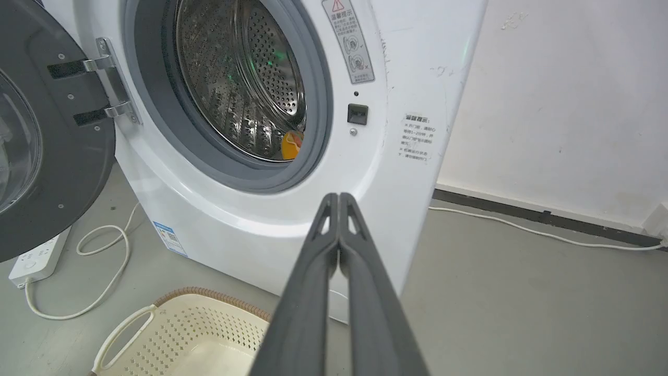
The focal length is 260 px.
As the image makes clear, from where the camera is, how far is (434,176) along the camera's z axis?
0.884 feet

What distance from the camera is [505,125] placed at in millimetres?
684

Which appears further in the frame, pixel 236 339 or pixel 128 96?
pixel 236 339

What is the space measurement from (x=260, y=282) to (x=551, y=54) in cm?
85.1

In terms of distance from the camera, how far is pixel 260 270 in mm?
547

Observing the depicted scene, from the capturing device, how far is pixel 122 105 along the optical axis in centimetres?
41.9

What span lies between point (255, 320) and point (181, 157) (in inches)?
12.62

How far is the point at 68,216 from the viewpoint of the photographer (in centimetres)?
43.1

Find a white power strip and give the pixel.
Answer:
[36,258]

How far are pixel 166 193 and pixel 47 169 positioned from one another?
179 millimetres

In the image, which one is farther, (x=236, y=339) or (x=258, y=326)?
(x=236, y=339)

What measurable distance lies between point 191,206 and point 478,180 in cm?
80.1

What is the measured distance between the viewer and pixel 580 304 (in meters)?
0.583

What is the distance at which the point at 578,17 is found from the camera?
0.510 meters

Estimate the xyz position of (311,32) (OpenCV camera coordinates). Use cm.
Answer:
(-2.0, -15.6, 25.9)

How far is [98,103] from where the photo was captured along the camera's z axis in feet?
1.287

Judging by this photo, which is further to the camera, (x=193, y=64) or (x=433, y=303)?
(x=433, y=303)

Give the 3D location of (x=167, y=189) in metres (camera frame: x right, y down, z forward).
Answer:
(-0.329, 0.009, 0.507)
